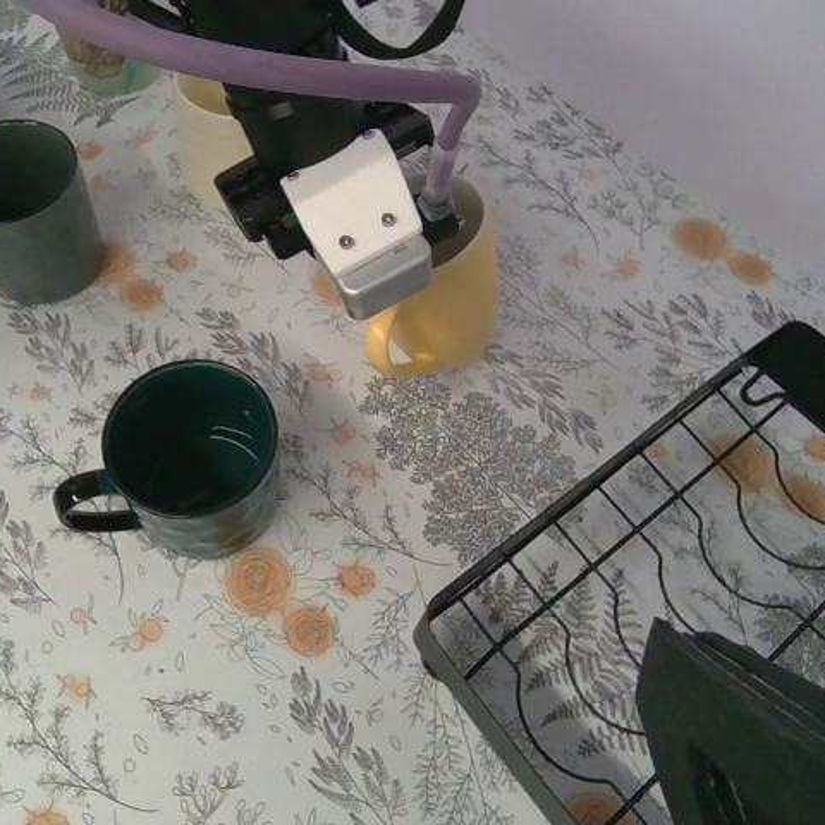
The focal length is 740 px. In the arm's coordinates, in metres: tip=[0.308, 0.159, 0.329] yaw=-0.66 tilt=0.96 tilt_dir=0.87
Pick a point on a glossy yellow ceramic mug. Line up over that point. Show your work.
Glossy yellow ceramic mug: pixel (439, 322)
Going straight down, the gripper lands at: (295, 798)
Gap right in the image ≈ 0.076 m
Gap up in the image ≈ 0.235 m
Image right, in the arm's axes = (cos(yaw), sin(yaw)) = (cos(-0.66), sin(-0.66)) = (0.790, -0.613)
Image up, in the arm's axes = (-sin(yaw), cos(yaw)) = (0.613, 0.790)
Move = gap right * image right + gap up * image up = 0.076 * (0.790, -0.613) + 0.235 * (0.613, 0.790) = (0.204, 0.139) m
Target = tip + move = (0.308, 0.159) + (0.204, 0.139) = (0.512, 0.298) m
Distance to move = sqrt(0.204^2 + 0.139^2) = 0.247 m
Lined up before moving (within 0.02 m)? 0.247 >= 0.02, so no
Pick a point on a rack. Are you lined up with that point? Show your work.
Rack: pixel (794, 523)
Going straight down, the gripper lands at: (295, 798)
Gap right in the image ≈ 0.295 m
Gap up in the image ≈ 0.147 m
Image right, in the arm's axes = (cos(yaw), sin(yaw)) = (cos(-0.66), sin(-0.66)) = (0.790, -0.613)
Image up, in the arm's axes = (-sin(yaw), cos(yaw)) = (0.613, 0.790)
Move = gap right * image right + gap up * image up = 0.295 * (0.790, -0.613) + 0.147 * (0.613, 0.790) = (0.323, -0.065) m
Target = tip + move = (0.308, 0.159) + (0.323, -0.065) = (0.631, 0.094) m
Distance to move = sqrt(0.323^2 + (-0.065)^2) = 0.329 m
Lined up (within 0.02 m)? 0.329 >= 0.02, so no
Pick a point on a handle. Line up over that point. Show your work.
Handle: pixel (85, 485)
Going straight down, the gripper lands at: (295, 798)
Gap right in the image ≈ -0.108 m
Gap up in the image ≈ 0.136 m
Image right, in the arm's axes = (cos(yaw), sin(yaw)) = (cos(-0.66), sin(-0.66)) = (0.790, -0.613)
Image up, in the arm's axes = (-sin(yaw), cos(yaw)) = (0.613, 0.790)
Move = gap right * image right + gap up * image up = -0.108 * (0.790, -0.613) + 0.136 * (0.613, 0.790) = (-0.002, 0.174) m
Target = tip + move = (0.308, 0.159) + (-0.002, 0.174) = (0.306, 0.333) m
Distance to move = sqrt((-0.002)^2 + 0.174^2) = 0.174 m
Lined up before moving (within 0.02 m)? 0.174 >= 0.02, so no
